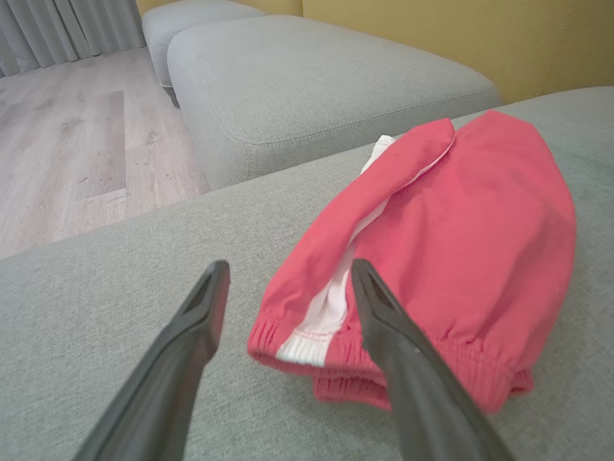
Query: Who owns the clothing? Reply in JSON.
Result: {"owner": null, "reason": "The photo can't show who owns it."}
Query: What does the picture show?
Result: Two dark gripper fingers reach toward a folded pinkish-red garment with white parts, lying on a grey upholstered surface with a grey cushioned seat, a yellow backing and a light wood-look floor behind.
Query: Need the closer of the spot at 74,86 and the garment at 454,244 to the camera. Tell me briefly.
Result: That would be the garment at 454,244.
